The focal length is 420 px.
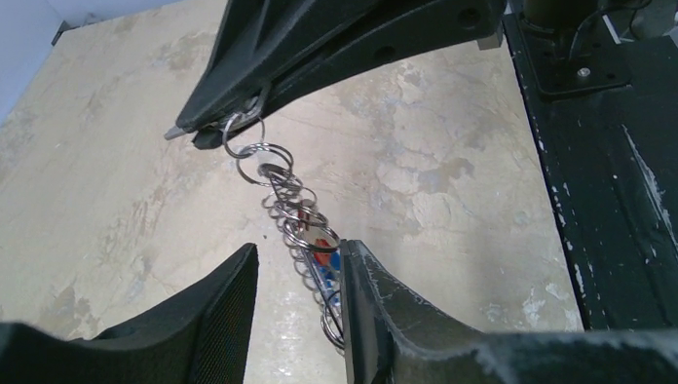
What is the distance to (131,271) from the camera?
0.390m

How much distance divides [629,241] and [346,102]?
0.888 feet

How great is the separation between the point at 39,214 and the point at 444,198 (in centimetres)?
45.1

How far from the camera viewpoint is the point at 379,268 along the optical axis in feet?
0.393

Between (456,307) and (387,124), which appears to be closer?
(456,307)

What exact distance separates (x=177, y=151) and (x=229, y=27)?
0.327 metres

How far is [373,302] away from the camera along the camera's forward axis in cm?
9.4

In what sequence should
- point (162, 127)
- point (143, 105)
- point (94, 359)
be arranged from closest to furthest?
point (94, 359), point (162, 127), point (143, 105)

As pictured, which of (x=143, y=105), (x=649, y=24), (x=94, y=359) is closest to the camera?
(x=94, y=359)

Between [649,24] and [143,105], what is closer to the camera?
[649,24]

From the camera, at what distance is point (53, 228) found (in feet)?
1.480

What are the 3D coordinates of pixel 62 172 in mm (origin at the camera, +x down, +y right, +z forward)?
(-23, -340, 500)

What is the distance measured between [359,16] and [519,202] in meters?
0.235

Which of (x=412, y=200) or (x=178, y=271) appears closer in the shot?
(x=412, y=200)

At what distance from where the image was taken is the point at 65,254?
1.393 feet

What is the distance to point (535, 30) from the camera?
1.290 feet

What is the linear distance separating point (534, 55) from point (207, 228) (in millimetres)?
345

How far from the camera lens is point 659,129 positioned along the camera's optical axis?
321 millimetres

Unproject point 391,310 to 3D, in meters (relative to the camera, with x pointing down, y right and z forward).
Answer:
(0.025, 0.011, 0.088)

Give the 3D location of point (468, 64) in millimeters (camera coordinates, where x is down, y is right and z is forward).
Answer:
(-127, 129, 419)

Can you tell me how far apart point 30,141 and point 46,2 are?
352 mm

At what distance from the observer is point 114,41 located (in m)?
0.652

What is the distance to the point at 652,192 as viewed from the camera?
297mm
